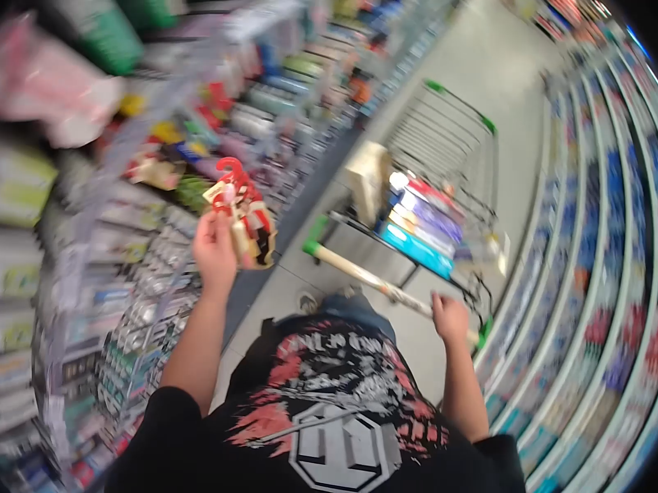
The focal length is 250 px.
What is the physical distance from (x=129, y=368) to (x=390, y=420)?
2.150ft

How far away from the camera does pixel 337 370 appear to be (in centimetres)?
30.7

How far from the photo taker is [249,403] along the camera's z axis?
220 millimetres

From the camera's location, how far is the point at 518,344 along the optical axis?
1.061 metres

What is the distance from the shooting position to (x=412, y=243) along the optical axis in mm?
611

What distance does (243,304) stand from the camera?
1182 mm

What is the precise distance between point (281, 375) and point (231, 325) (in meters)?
1.030

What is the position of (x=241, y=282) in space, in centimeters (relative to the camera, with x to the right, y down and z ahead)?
(-37.8, 15.6, 105.0)

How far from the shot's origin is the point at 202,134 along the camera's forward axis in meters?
0.363

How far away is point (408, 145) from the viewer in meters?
1.025

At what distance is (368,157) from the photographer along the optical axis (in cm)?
57.9

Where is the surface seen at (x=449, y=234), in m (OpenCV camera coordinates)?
(0.317, -0.034, 0.613)

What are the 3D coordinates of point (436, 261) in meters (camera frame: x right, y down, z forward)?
(0.279, 0.036, 0.613)

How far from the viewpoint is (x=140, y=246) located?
412 mm
